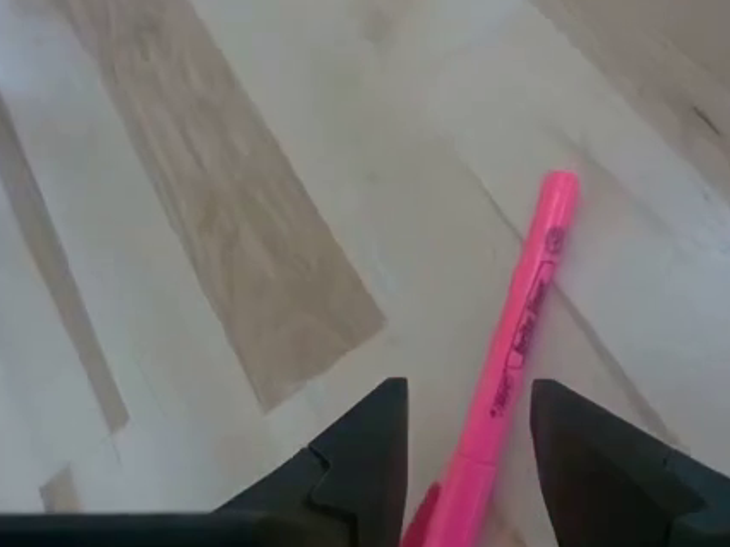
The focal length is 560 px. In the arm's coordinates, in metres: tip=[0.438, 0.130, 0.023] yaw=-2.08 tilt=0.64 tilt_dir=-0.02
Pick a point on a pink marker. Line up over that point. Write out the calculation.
Pink marker: at (513, 362)
Going straight down, the gripper lands at: (503, 403)
Offset right in the picture ~ 0.004 m
Offset up in the picture ~ 0.010 m
Picture right, in the arm's axes = (cos(yaw), sin(yaw)) = (cos(-2.08), sin(-2.08)) = (-0.487, -0.873)
Picture up, in the arm's axes = (-sin(yaw), cos(yaw)) = (0.873, -0.487)
Move = offset right * picture right + offset up * picture up = 0.004 * (-0.487, -0.873) + 0.010 * (0.873, -0.487) = (0.007, -0.008) m
Goal = tip + move = (0.438, 0.130) + (0.007, -0.008) = (0.445, 0.122) m
Distance to move = sqrt(0.007**2 + (-0.008)**2) = 0.011 m
Lined up before moving (within 0.02 m)? 0.011 < 0.02, so yes
